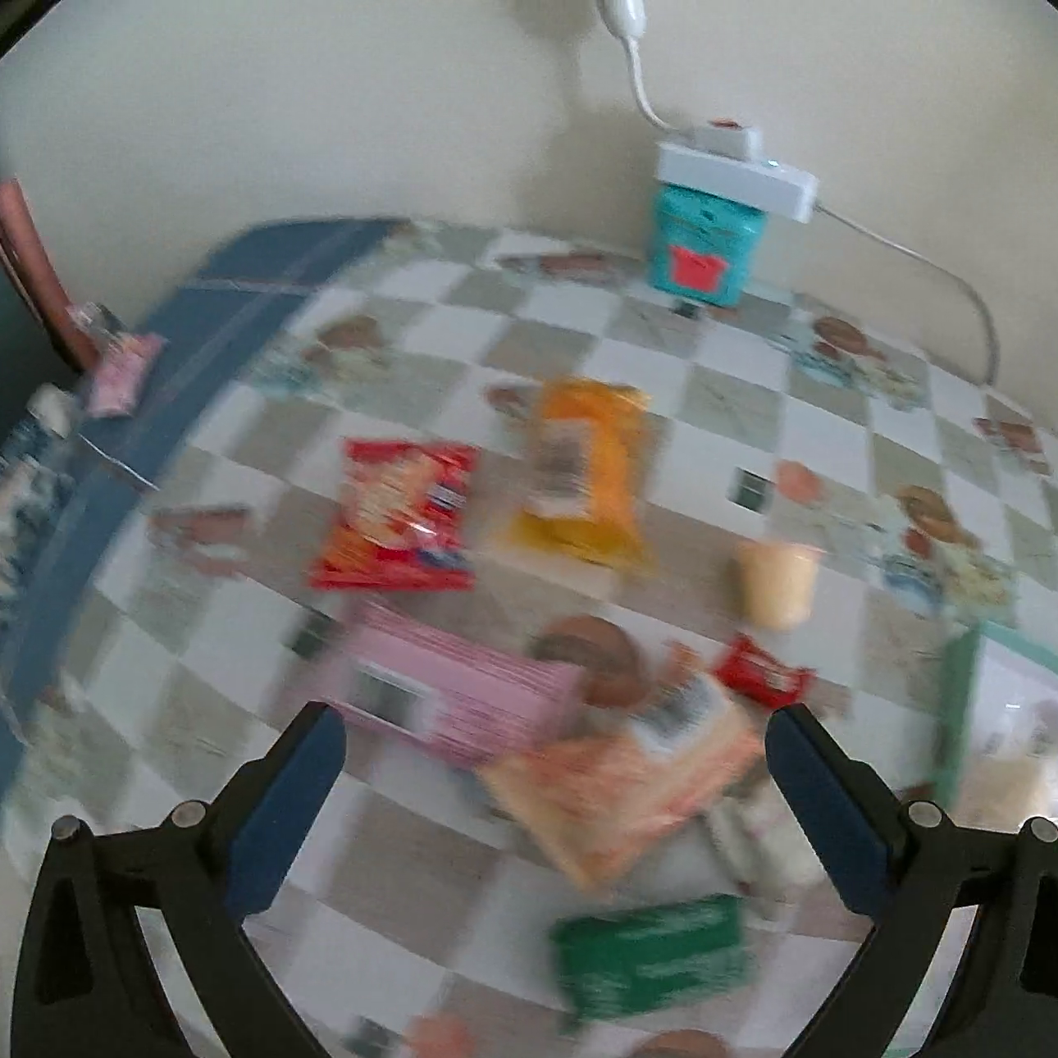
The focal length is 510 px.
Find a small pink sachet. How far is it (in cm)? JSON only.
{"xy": [465, 701], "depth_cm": 17.9}
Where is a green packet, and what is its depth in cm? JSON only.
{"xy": [643, 960], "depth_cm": 14.2}
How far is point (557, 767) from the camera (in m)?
0.162
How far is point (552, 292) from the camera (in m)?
0.349
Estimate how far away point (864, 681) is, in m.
0.213
